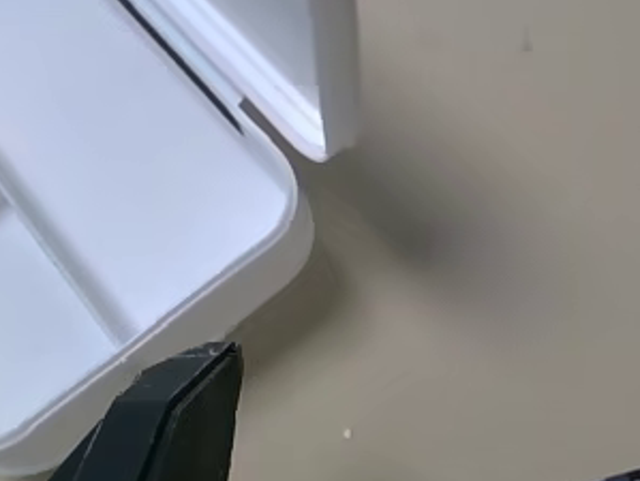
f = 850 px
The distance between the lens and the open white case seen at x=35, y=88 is 0.227 metres.
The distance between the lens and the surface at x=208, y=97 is 0.212 metres.
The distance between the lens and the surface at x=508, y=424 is 0.173 metres.
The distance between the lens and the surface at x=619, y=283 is 0.188 metres.
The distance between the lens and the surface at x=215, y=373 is 0.110 metres.
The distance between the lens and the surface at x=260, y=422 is 0.178 metres.
